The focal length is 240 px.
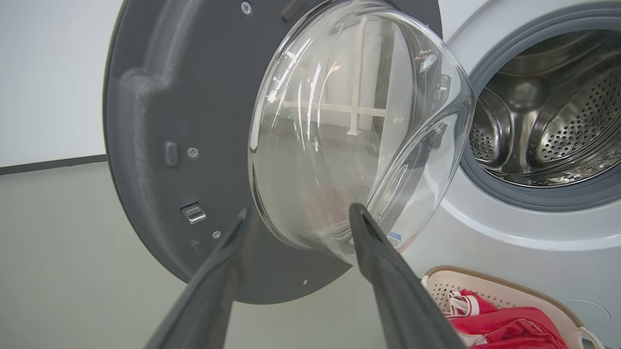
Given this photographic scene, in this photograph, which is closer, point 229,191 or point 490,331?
point 229,191

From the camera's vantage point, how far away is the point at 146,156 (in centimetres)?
12.9

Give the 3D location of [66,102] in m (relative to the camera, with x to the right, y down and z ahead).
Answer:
(-1.229, -0.344, 1.156)

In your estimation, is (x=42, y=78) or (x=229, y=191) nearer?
(x=229, y=191)

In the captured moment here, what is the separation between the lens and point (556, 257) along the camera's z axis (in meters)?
0.405

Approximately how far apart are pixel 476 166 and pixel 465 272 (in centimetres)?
22.2

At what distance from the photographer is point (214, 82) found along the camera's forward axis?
142 mm

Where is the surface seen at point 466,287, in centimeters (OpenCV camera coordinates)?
(32.6, 24.3, 47.8)

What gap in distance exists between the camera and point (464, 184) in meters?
0.450

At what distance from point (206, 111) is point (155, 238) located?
8.3 cm

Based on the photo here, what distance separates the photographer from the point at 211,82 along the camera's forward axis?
0.141 metres

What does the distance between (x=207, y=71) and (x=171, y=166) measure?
0.060 metres

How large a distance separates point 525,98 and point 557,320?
494 millimetres

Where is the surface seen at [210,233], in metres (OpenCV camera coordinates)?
(-0.068, 0.044, 0.164)

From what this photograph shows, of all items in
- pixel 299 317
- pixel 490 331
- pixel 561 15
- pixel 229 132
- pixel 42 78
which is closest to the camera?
pixel 229 132

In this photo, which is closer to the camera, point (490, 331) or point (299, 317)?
point (490, 331)

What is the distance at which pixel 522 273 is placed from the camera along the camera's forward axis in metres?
0.447

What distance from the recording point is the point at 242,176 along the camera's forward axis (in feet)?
0.567

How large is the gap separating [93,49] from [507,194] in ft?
5.386

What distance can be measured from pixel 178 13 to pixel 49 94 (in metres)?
1.608

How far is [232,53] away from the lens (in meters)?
0.144

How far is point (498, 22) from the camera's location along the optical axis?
12.88 inches

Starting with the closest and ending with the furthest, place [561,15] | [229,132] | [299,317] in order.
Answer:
1. [229,132]
2. [561,15]
3. [299,317]
